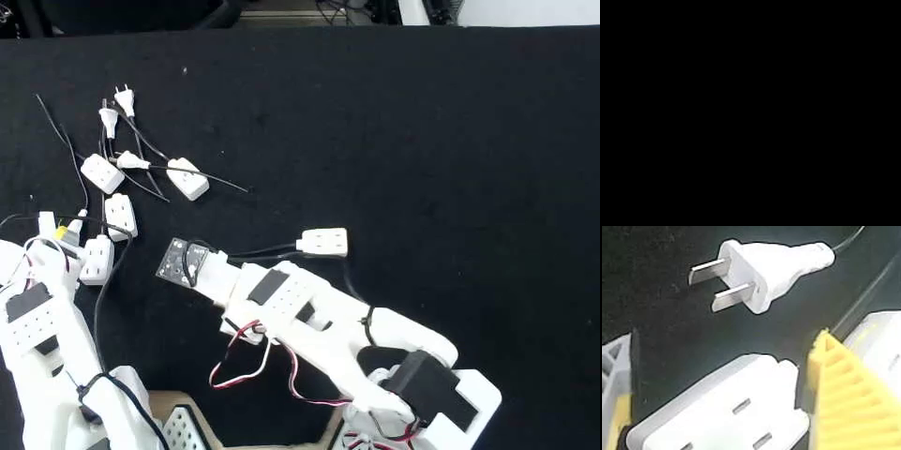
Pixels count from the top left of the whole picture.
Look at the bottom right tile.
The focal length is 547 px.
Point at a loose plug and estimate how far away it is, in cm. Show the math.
Position in the image: (759, 267)
Opposite edges: (759, 313), (762, 243)
Size in the image = √((762 − 759)² + (313 − 243)²) = 70 px
Actual size ≈ 2.1 cm
Depth = focal length × actual size ÷ size in the image = 547 × 2.1 ÷ 70 = 16.4 cm
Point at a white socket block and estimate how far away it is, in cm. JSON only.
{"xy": [716, 444], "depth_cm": 14.6}
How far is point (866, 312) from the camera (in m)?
0.19
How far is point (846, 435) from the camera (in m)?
0.10
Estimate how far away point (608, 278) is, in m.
0.16
